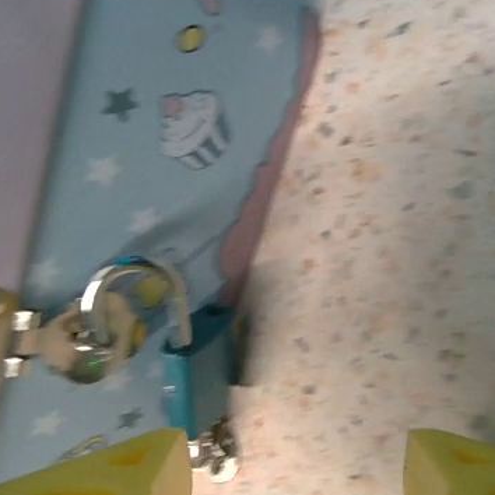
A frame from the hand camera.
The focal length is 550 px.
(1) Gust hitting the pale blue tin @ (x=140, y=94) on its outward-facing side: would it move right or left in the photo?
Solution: Right.
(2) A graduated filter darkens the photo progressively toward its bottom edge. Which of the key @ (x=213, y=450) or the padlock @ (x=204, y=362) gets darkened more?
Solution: The key.
